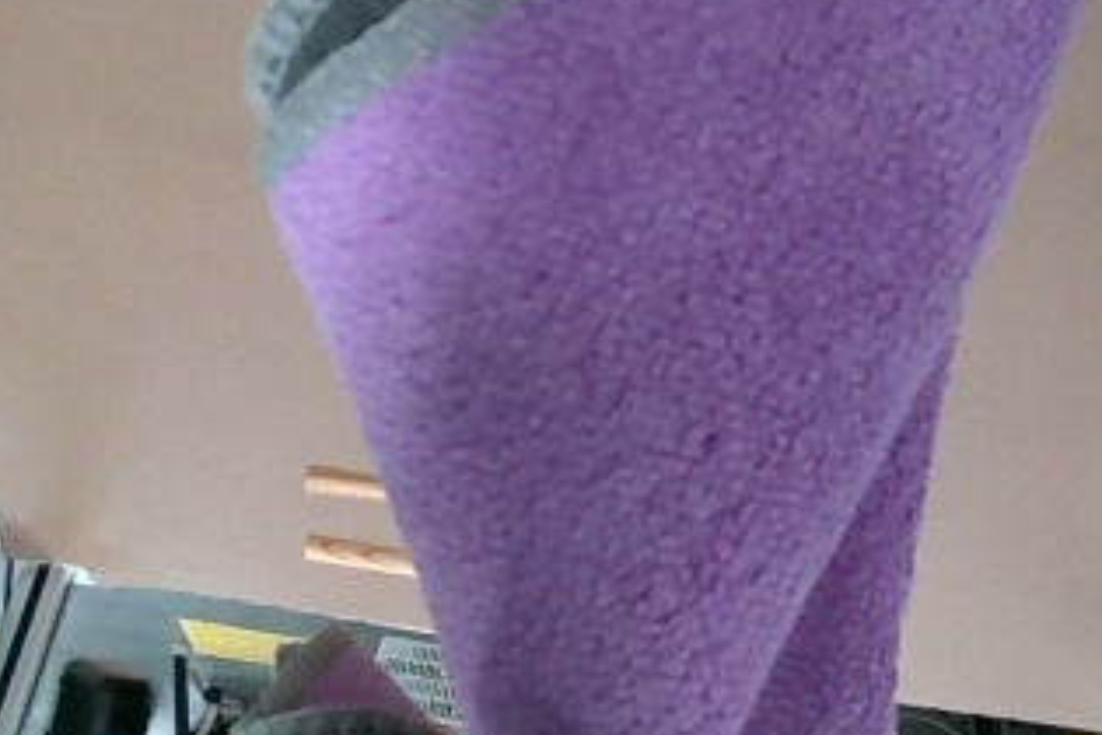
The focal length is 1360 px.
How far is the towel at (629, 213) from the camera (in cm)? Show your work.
Actual size ≈ 6.9 cm
Opposite edges: (266, 120), (960, 299)
Apparent size = √((960 - 266)² + (299 - 120)²) = 717 px
Depth = focal length · actual size / apparent size = 1360 · 6.9 / 717 = 13.1 cm
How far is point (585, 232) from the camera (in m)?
0.122
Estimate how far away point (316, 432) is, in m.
0.921
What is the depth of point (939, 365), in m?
0.151
